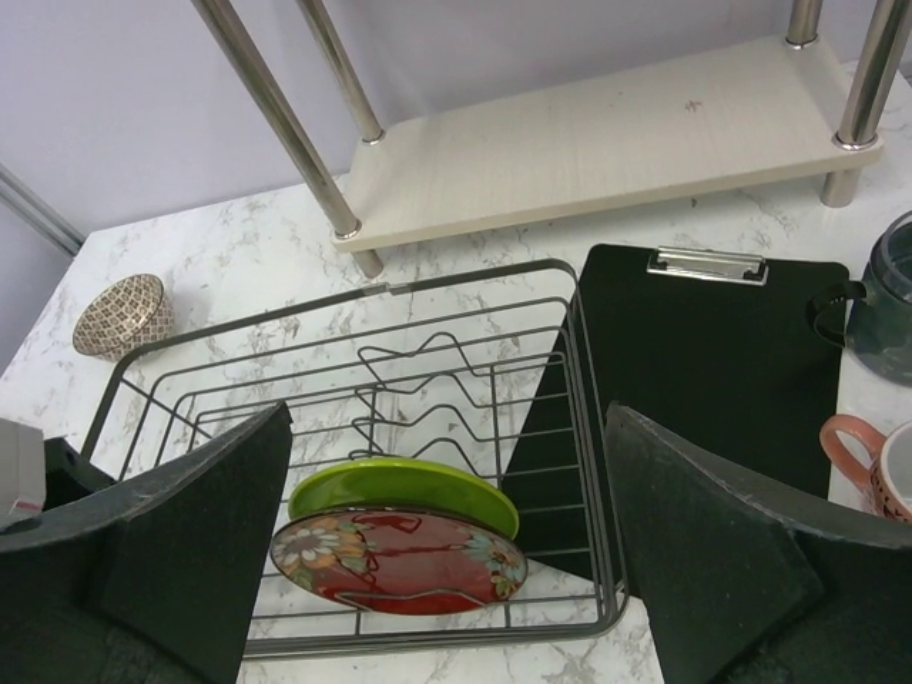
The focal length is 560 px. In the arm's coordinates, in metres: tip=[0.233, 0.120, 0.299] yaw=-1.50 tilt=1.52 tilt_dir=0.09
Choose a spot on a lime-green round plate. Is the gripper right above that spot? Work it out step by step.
Lime-green round plate: at (368, 480)
Where the gripper would land: (583, 622)
Gap right in the picture ≈ -0.096 m
Gap up in the picture ≈ 0.056 m
Picture right, in the arm's axes = (cos(yaw), sin(yaw)) = (cos(-1.50), sin(-1.50)) = (0.071, -0.997)
Picture up, in the arm's axes = (-sin(yaw), cos(yaw)) = (0.997, 0.071)
Move = gap right * picture right + gap up * picture up = -0.096 * (0.071, -0.997) + 0.056 * (0.997, 0.071) = (0.049, 0.100) m
Goal = tip + move = (0.233, 0.120) + (0.049, 0.100) = (0.282, 0.220) m
Length of the move = sqrt(0.049^2 + 0.100^2) = 0.111 m
Lined up (within 0.02 m)? 0.111 >= 0.02, so no
